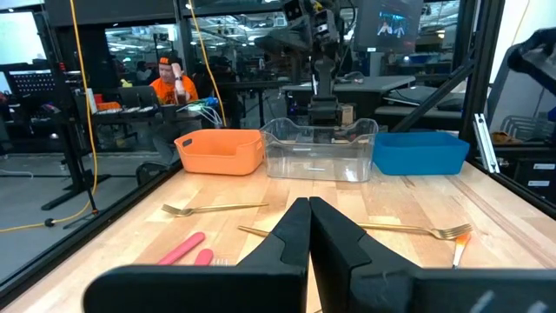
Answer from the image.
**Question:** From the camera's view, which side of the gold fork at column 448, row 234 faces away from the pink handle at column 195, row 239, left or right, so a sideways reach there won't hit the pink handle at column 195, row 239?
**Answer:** right

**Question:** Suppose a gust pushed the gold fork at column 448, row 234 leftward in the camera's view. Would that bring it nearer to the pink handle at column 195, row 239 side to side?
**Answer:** yes

